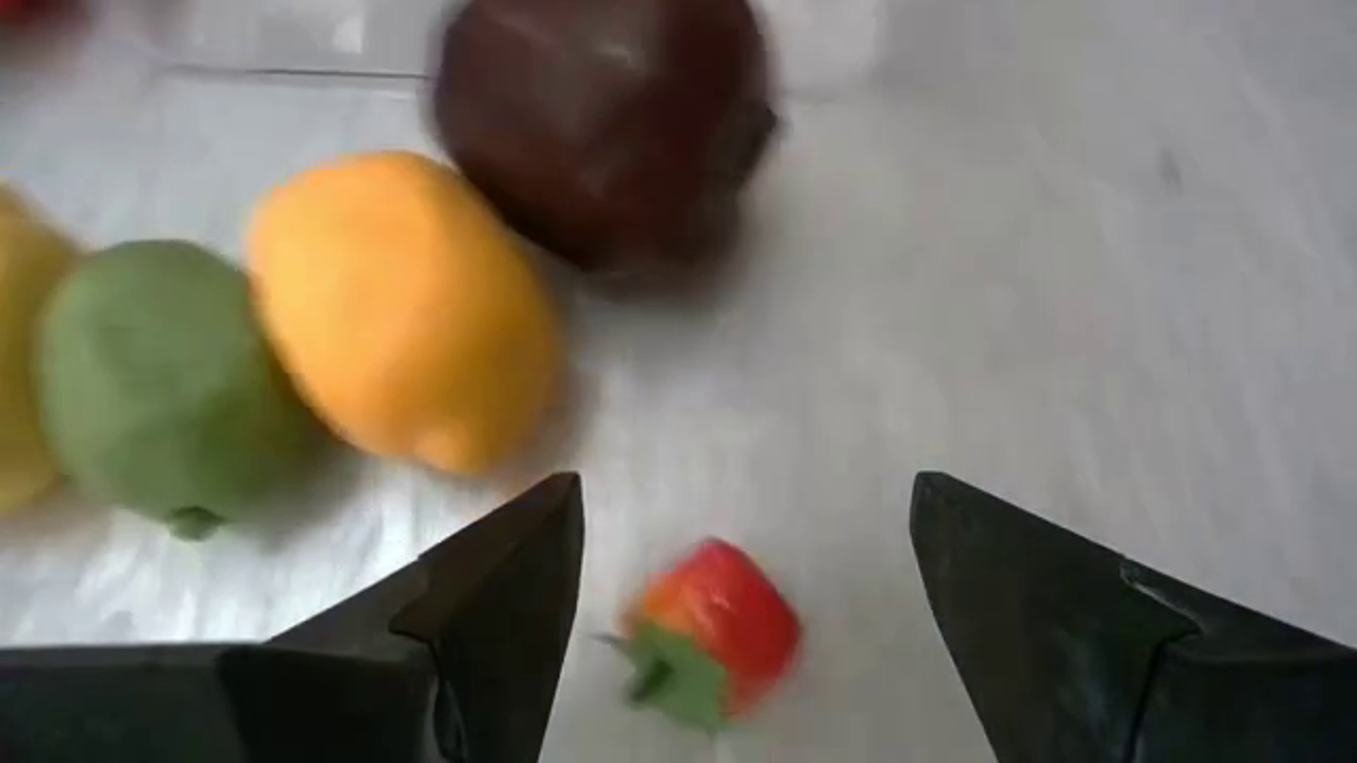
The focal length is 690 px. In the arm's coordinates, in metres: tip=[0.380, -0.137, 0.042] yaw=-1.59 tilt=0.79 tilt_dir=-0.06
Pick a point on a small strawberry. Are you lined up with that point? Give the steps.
Small strawberry: at (707, 630)
Where the gripper would land if lowered vertically: (733, 544)
Gap right in the picture ≈ -0.006 m
Gap up in the picture ≈ -0.016 m
Picture right, in the arm's axes = (cos(yaw), sin(yaw)) = (cos(-1.59), sin(-1.59)) = (-0.019, -1.000)
Picture up, in the arm's axes = (-sin(yaw), cos(yaw)) = (1.000, -0.019)
Move = gap right × picture right + gap up × picture up = -0.006 × (-0.019, -1.000) + (-0.016) × (1.000, -0.019) = (-0.016, 0.006) m
Goal = tip + move = (0.380, -0.137) + (-0.016, 0.006) = (0.364, -0.131) m
Distance to move = √((-0.016)² + 0.006²) = 0.017 m
Lined up (within 0.02 m)? 0.017 < 0.02, so yes
